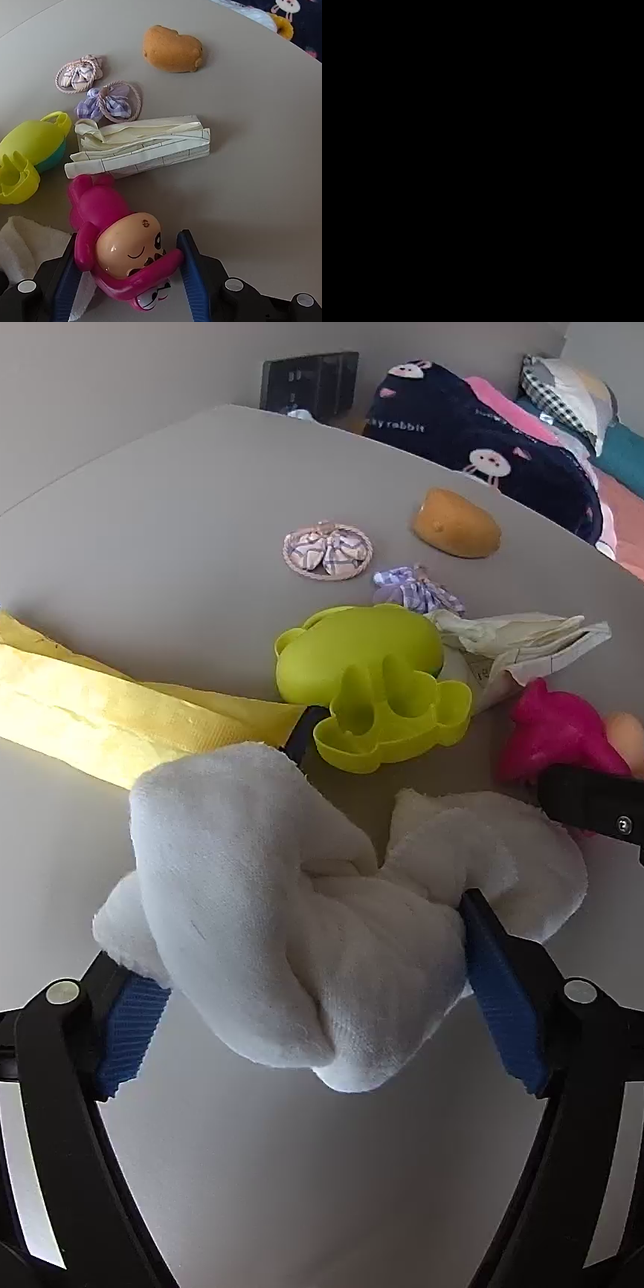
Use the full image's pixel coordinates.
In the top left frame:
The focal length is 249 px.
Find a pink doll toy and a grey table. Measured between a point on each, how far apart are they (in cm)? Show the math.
Pink doll toy: pixel (114, 240), depth: about 9.4 cm
Grey table: pixel (272, 156), depth: about 13.3 cm
Gap across the image: about 10.0 cm
Depth gap = 13.3 - 9.4 = 3.9 cm
Straight-line distance = sqrt(gap across the image^2 + depth gap^2) = sqrt(10.0^2 + 3.9^2) = 10.7 cm
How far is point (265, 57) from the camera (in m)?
0.167
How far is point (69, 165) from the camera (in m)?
0.123
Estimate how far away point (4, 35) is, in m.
0.279
